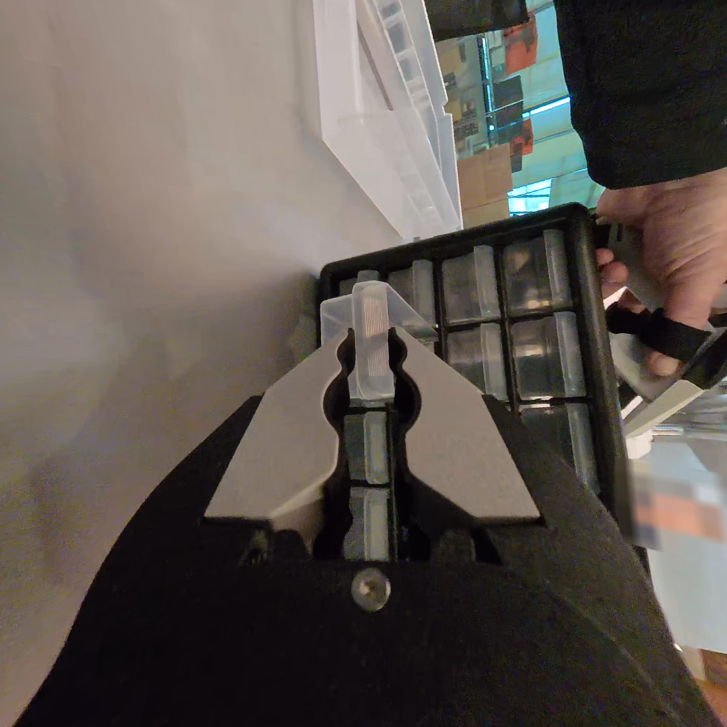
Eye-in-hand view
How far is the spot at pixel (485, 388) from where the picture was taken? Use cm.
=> approx. 22.4 centimeters
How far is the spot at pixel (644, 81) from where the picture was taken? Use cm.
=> approx. 14.6 centimeters
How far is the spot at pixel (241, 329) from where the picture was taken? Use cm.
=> approx. 21.5 centimeters
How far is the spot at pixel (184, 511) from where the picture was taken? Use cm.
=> approx. 6.5 centimeters
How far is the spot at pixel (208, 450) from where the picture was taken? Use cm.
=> approx. 7.8 centimeters
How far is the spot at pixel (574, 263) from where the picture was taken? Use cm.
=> approx. 21.1 centimeters
